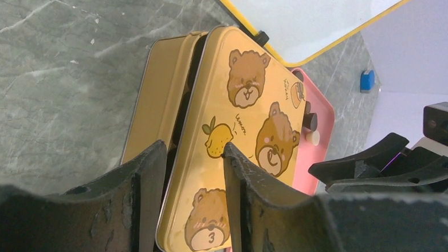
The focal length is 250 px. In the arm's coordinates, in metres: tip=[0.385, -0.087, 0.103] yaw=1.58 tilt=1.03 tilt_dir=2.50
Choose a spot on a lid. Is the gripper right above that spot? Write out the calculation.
Lid: at (309, 11)
Where the gripper would land: (123, 125)
Error right in the image ≈ 0.170 m
Error up in the image ≈ 0.112 m
Image right, in the arm's axes = (cos(yaw), sin(yaw)) = (cos(1.58), sin(1.58)) = (-0.009, 1.000)
Image up, in the arm's axes = (-sin(yaw), cos(yaw)) = (-1.000, -0.009)
Move = error right × image right + error up × image up = 0.170 × (-0.009, 1.000) + 0.112 × (-1.000, -0.009) = (-0.114, 0.169) m
New position = tip + move = (0.385, -0.087) + (-0.114, 0.169) = (0.271, 0.082) m
Length of the move = √((-0.114)² + 0.169²) = 0.204 m
Lined up (within 0.02 m)? 0.204 ≥ 0.02, so no
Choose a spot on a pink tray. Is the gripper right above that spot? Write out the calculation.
Pink tray: at (311, 154)
Where the gripper would land: (123, 125)
Error right in the image ≈ 0.366 m
Error up in the image ≈ -0.095 m
Image right, in the arm's axes = (cos(yaw), sin(yaw)) = (cos(1.58), sin(1.58)) = (-0.009, 1.000)
Image up, in the arm's axes = (-sin(yaw), cos(yaw)) = (-1.000, -0.009)
Move = error right × image right + error up × image up = 0.366 × (-0.009, 1.000) + (-0.095) × (-1.000, -0.009) = (0.092, 0.367) m
New position = tip + move = (0.385, -0.087) + (0.092, 0.367) = (0.477, 0.280) m
Length of the move = √(0.092² + 0.367²) = 0.378 m
Lined up (within 0.02 m)? 0.378 ≥ 0.02, so no
